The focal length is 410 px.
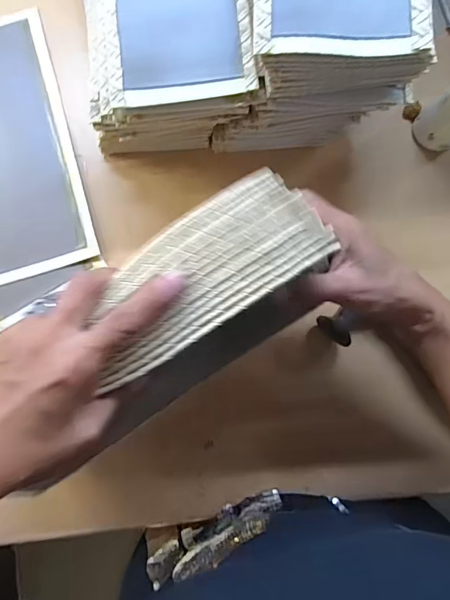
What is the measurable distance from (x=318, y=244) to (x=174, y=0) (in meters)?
0.22

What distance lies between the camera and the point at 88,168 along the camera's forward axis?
384mm

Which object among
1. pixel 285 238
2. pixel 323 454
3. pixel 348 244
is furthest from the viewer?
pixel 323 454

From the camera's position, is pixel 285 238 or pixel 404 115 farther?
pixel 404 115

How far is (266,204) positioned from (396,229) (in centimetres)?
21.1

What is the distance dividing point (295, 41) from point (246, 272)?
0.491 ft

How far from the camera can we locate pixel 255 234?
227 mm

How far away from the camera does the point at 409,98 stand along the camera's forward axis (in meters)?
0.31

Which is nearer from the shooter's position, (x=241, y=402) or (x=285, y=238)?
(x=285, y=238)

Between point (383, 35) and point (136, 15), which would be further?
point (136, 15)

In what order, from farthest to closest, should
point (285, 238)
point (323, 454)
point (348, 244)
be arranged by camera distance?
point (323, 454)
point (348, 244)
point (285, 238)

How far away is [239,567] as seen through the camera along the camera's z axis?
0.861 feet

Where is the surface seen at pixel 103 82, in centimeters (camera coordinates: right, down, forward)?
(-9.1, -16.5, 27.4)

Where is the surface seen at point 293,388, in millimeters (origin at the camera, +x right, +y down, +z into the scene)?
(59, 74, 393)

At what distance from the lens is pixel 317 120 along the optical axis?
34.8 centimetres

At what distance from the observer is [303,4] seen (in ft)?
0.77

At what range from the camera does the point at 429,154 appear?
1.334 ft

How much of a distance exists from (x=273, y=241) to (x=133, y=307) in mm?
85

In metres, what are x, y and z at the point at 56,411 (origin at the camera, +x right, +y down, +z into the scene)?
(-0.084, 0.053, 0.204)

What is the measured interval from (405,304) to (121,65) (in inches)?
10.19

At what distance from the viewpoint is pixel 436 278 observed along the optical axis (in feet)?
1.20

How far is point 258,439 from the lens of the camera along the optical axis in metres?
0.39

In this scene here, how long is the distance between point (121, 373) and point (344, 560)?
0.17m
